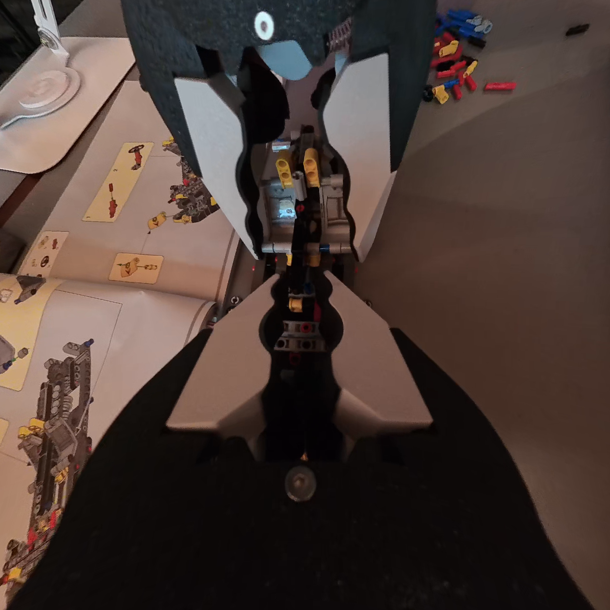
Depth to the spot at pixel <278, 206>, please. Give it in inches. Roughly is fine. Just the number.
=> 7
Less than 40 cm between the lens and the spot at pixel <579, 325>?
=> Yes.
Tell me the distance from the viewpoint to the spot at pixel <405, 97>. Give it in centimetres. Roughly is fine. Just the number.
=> 9
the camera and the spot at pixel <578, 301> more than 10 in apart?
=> No.
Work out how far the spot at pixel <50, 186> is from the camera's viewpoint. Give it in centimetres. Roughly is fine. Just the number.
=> 26
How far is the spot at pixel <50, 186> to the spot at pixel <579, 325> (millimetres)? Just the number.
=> 452
